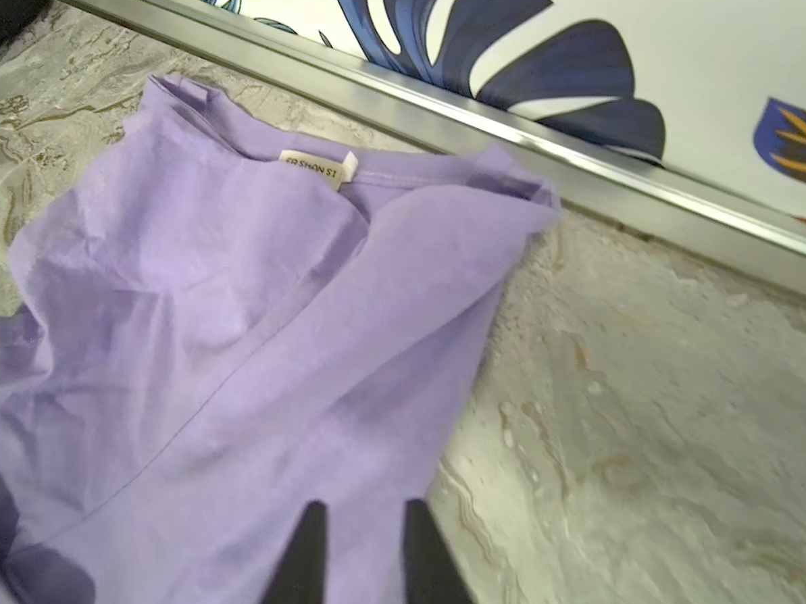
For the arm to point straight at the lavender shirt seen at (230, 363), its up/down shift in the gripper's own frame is 1.3 inches down.
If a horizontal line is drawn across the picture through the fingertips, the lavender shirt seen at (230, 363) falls above it.
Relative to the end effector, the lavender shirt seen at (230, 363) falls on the left.
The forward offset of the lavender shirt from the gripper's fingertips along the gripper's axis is 3.7 inches.
